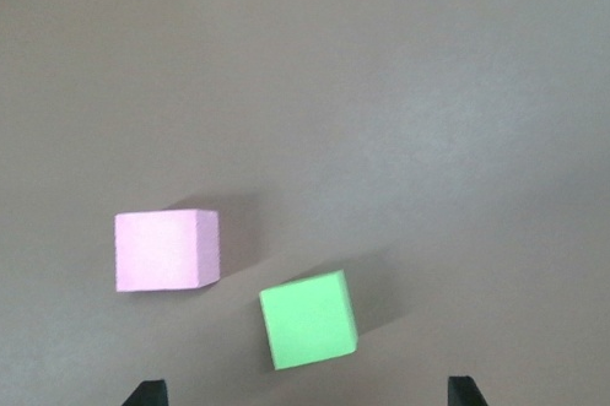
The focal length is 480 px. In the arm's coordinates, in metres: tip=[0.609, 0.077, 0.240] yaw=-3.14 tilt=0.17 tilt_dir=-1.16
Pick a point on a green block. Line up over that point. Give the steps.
Green block: at (309, 320)
Going straight down, the gripper lands at: (341, 303)
Error right in the image ≈ -0.024 m
Error up in the image ≈ -0.012 m
Image right, in the arm's axes = (cos(yaw), sin(yaw)) = (cos(-3.14), sin(-3.14)) = (-1.000, -0.002)
Image up, in the arm's axes = (-sin(yaw), cos(yaw)) = (0.002, -1.000)
Move = error right × image right + error up × image up = -0.024 × (-1.000, -0.002) + (-0.012) × (0.002, -1.000) = (0.024, 0.012) m
New position = tip + move = (0.609, 0.077) + (0.024, 0.012) = (0.633, 0.089) m
Distance to move = √(0.024² + 0.012²) = 0.027 m
Lined up before moving (within 0.02 m)? 0.027 ≥ 0.02, so no
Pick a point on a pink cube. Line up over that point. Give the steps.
Pink cube: at (165, 249)
Going straight down, the gripper lands at: (341, 303)
Error right in the image ≈ -0.132 m
Error up in the image ≈ 0.041 m
Image right, in the arm's axes = (cos(yaw), sin(yaw)) = (cos(-3.14), sin(-3.14)) = (-1.000, -0.002)
Image up, in the arm's axes = (-sin(yaw), cos(yaw)) = (0.002, -1.000)
Move = error right × image right + error up × image up = -0.132 × (-1.000, -0.002) + 0.041 × (0.002, -1.000) = (0.132, -0.041) m
New position = tip + move = (0.609, 0.077) + (0.132, -0.041) = (0.741, 0.036) m
Distance to move = √(0.132² + (-0.041)²) = 0.138 m
Lined up before moving (within 0.02 m)? 0.138 ≥ 0.02, so no
